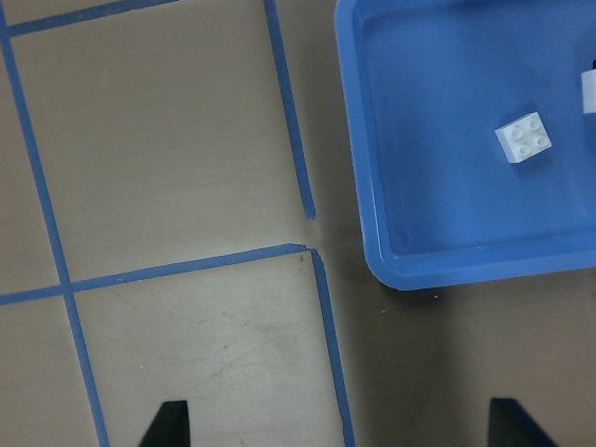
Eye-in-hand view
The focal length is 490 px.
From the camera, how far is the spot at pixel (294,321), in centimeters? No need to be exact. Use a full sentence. The distance between the lens and the spot at pixel (294,321) is 47 centimeters.
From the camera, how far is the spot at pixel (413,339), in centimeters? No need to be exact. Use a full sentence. The distance between the lens and the spot at pixel (413,339) is 46 centimeters.
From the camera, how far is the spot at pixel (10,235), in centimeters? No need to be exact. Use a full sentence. The distance between the lens and the spot at pixel (10,235) is 47 centimeters.
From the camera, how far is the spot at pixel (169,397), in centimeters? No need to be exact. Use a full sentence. The distance between the lens and the spot at pixel (169,397) is 48 centimeters.
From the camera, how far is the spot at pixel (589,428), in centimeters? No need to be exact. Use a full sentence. The distance between the lens and the spot at pixel (589,428) is 46 centimeters.
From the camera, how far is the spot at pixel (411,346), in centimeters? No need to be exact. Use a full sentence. The distance between the lens and the spot at pixel (411,346) is 46 centimeters.
